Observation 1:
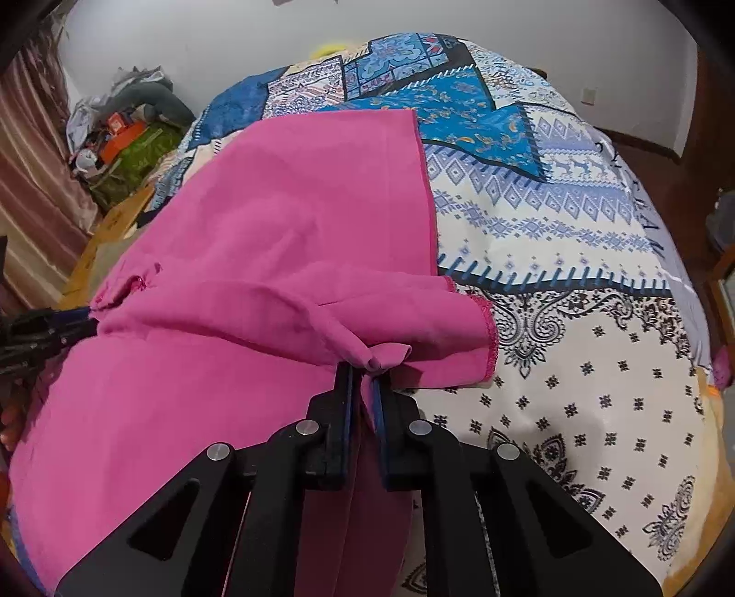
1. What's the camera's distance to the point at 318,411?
8.6cm
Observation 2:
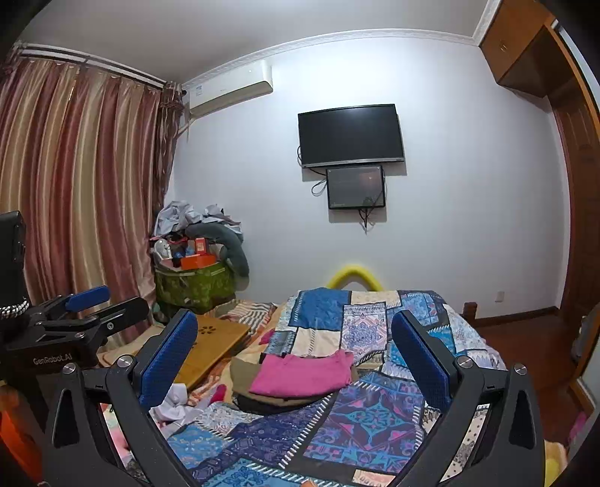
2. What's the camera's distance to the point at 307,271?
180.2cm
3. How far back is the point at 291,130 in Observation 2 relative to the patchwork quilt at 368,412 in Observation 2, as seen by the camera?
130.2cm
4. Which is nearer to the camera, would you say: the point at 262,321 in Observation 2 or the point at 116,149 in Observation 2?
the point at 262,321 in Observation 2
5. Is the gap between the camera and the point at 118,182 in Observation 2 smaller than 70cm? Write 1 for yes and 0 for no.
0
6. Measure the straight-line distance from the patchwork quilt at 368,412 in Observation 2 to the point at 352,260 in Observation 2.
136.4cm
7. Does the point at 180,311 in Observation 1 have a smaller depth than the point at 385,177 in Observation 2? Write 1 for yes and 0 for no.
1
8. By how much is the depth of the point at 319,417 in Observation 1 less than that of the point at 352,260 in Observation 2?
159.3cm
